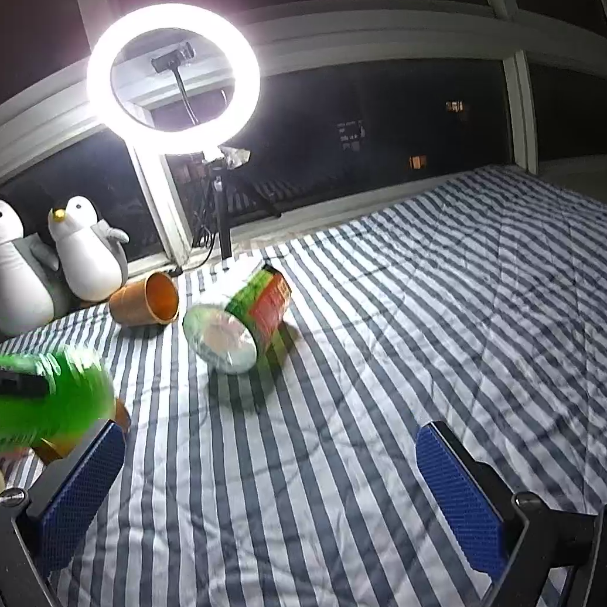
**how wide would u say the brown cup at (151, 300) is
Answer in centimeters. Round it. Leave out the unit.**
6

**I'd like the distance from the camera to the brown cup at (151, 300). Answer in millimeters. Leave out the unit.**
484

